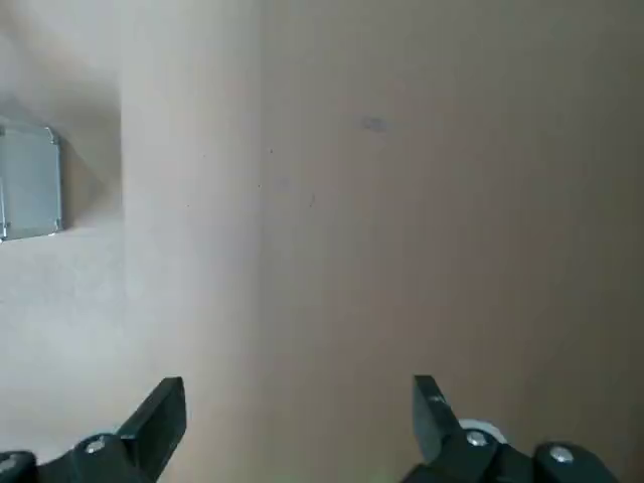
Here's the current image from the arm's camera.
The camera sees the spot at pixel (597, 421) at a depth of 64.9 cm.
The camera sees the spot at pixel (497, 181) at a depth of 60.2 cm.
The camera sees the spot at pixel (107, 106) at a depth of 58.8 cm.
The camera sees the spot at pixel (584, 57) at a depth of 57.9 cm.
The camera sees the spot at pixel (583, 211) at a depth of 60.8 cm.
